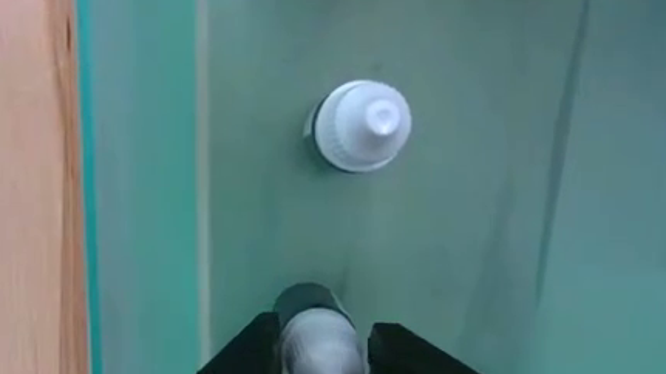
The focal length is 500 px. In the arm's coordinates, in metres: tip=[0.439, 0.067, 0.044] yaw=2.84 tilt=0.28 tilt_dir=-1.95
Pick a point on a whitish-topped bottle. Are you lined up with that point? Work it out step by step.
Whitish-topped bottle: pixel (322, 351)
Spot straight below the gripper: (331, 337)
Error right in the picture ≈ -0.003 m
Error up in the picture ≈ -0.001 m
Picture right, in the arm's axes = (cos(yaw), sin(yaw)) = (cos(2.84), sin(2.84)) = (-0.955, 0.297)
Picture up, in the arm's axes = (-sin(yaw), cos(yaw)) = (-0.297, -0.955)
Move = error right × picture right + error up × picture up = -0.003 × (-0.955, 0.297) + (-0.001) × (-0.297, -0.955) = (0.003, 0.000) m
Target = tip + move = (0.439, 0.067) + (0.003, 0.000) = (0.442, 0.067) m
Length of the move = √(0.003² + 0.000²) = 0.003 m
Lined up (within 0.02 m)? 0.003 < 0.02, so yes
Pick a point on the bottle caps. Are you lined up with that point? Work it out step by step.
Bottle caps: pixel (362, 125)
Spot straight below the gripper: (331, 337)
Error right in the picture ≈ 0.004 m
Error up in the picture ≈ 0.042 m
Picture right, in the arm's axes = (cos(yaw), sin(yaw)) = (cos(2.84), sin(2.84)) = (-0.955, 0.297)
Picture up, in the arm's axes = (-sin(yaw), cos(yaw)) = (-0.297, -0.955)
Move = error right × picture right + error up × picture up = 0.004 × (-0.955, 0.297) + 0.042 × (-0.297, -0.955) = (-0.016, -0.039) m
Target = tip + move = (0.439, 0.067) + (-0.016, -0.039) = (0.423, 0.028) m
Length of the move = √((-0.016)² + (-0.039)²) = 0.042 m
Lined up (within 0.02 m)? 0.042 ≥ 0.02, so no
